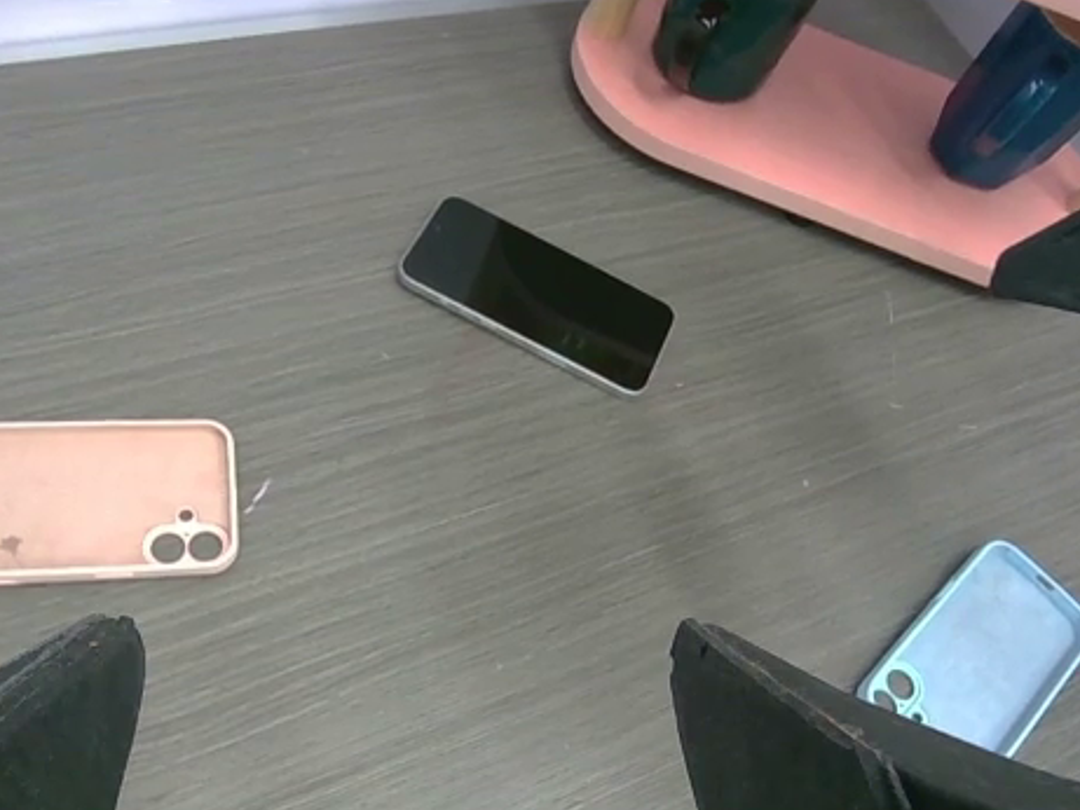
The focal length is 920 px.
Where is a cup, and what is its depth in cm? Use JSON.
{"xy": [1046, 71], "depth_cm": 53.0}
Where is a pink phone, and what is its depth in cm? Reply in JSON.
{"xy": [5, 502], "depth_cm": 43.2}
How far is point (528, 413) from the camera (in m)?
0.511
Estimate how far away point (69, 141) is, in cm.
53.7
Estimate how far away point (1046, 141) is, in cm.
57.1
